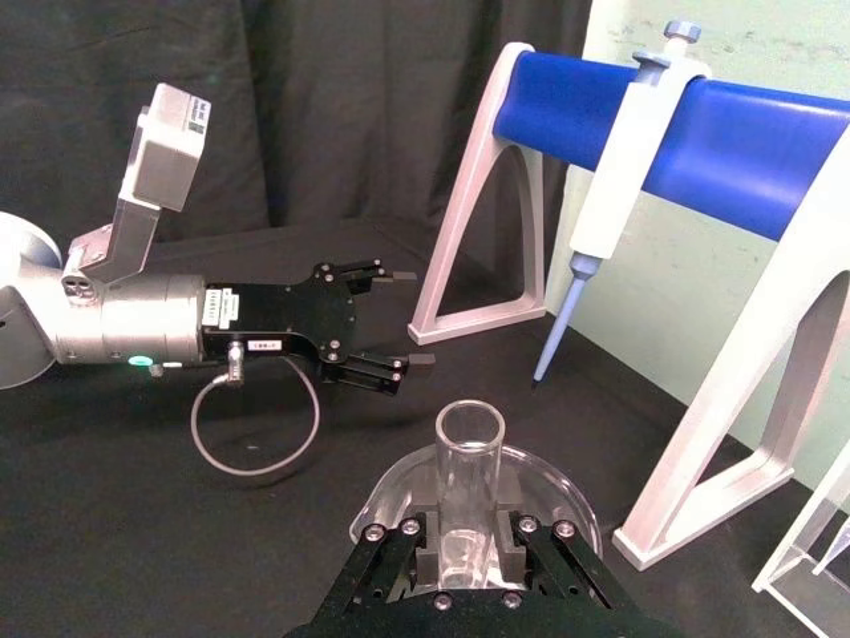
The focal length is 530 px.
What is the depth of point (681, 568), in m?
0.33
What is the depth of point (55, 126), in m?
0.58
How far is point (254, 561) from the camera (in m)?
0.31
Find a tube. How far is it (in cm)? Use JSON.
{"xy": [470, 425], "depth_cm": 14.1}
